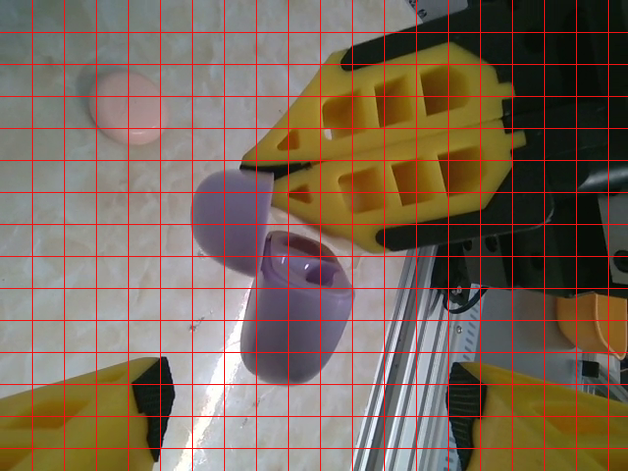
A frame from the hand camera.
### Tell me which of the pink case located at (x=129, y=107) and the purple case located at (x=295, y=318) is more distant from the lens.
pink case

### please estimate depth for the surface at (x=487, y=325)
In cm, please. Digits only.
53.3

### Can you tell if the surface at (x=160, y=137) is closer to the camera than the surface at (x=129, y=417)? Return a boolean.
false

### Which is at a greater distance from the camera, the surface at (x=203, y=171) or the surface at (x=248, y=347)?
surface at (x=203, y=171)

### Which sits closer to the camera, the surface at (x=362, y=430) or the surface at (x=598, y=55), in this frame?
surface at (x=598, y=55)

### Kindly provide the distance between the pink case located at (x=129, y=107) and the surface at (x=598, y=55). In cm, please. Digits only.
24.8

